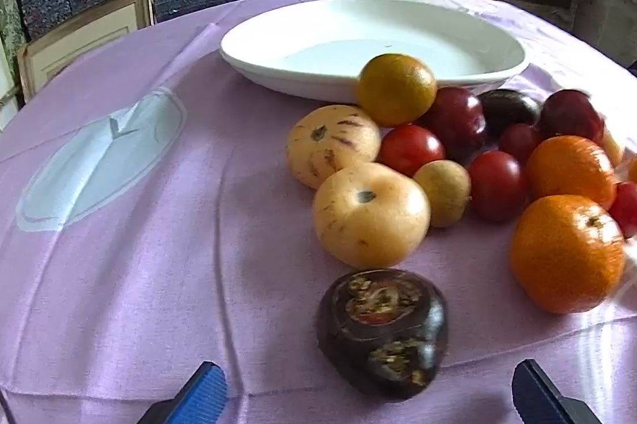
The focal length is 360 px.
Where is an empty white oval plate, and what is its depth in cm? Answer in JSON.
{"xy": [369, 40], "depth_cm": 29.5}
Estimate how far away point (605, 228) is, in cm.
10.9
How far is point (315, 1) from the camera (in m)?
0.309
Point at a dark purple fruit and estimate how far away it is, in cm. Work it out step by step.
Location: (383, 333)
Edges: (317, 334), (447, 334)
Span in the image = 447 - 317 = 130 px
Real span ≈ 4.1 cm
Distance from the camera = focal length × real span / span in the image = 360 × 4.1 / 130 = 11.4 cm
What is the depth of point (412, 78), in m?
0.145
